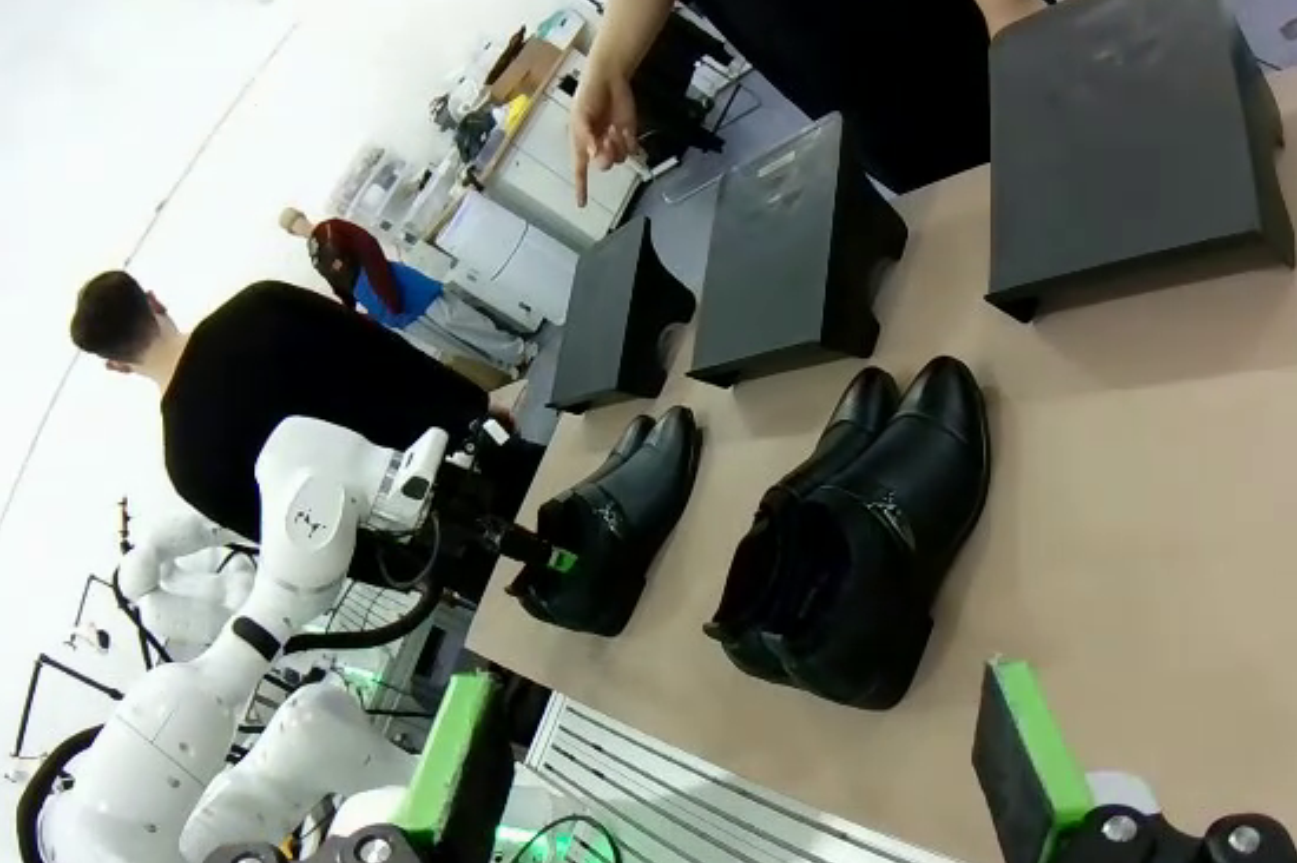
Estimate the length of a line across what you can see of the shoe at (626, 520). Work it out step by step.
True span ≈ 11.5 cm
Endpoints: (567, 491), (662, 538)
Apparent span = √((662 − 567)² + (538 − 491)²) = 106 px
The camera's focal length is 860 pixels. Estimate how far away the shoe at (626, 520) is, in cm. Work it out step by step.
Depth = focal length × true span ÷ apparent span = 860 × 11.5 ÷ 106 = 93.3 cm
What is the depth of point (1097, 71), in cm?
52.3
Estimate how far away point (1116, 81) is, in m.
0.507
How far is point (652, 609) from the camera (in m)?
0.867
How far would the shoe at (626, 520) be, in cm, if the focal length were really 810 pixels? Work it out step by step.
Depth = focal length × true span ÷ apparent span = 810 × 11.5 ÷ 106 = 87.9 cm
